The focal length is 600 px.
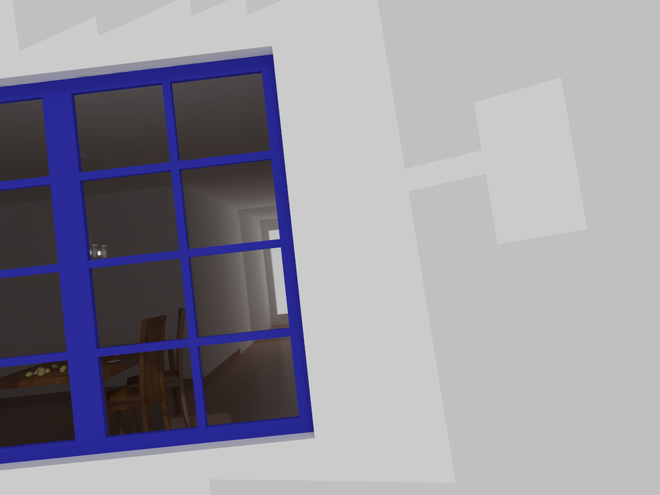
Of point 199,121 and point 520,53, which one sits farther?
point 199,121

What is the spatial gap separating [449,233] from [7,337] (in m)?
7.02

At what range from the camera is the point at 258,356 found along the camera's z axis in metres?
9.26

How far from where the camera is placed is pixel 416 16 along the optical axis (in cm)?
217

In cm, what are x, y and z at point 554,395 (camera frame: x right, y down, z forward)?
(80, 53, 212)

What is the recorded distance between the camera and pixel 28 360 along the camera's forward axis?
2.26m

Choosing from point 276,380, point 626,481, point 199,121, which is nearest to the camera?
point 626,481

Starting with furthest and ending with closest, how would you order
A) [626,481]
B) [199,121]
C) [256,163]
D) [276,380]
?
1. [276,380]
2. [256,163]
3. [199,121]
4. [626,481]

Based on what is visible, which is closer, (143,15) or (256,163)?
(143,15)

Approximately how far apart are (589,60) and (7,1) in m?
2.14

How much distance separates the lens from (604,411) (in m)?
2.12

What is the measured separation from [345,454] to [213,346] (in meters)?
6.11

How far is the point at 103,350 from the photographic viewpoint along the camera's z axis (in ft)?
7.39

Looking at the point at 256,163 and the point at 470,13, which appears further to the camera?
the point at 256,163

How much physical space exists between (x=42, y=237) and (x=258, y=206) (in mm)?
4225

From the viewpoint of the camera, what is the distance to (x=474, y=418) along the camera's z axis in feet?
6.98

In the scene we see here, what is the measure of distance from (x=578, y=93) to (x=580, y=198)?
14.9 inches

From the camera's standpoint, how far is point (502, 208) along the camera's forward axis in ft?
7.03

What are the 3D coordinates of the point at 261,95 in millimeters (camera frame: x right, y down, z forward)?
(-460, -1021, 3998)

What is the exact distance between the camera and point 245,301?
10.8 metres

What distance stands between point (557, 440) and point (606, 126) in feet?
3.71

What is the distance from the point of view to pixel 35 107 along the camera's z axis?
3.72 m

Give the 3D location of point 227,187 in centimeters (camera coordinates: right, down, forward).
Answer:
(-140, -81, 813)
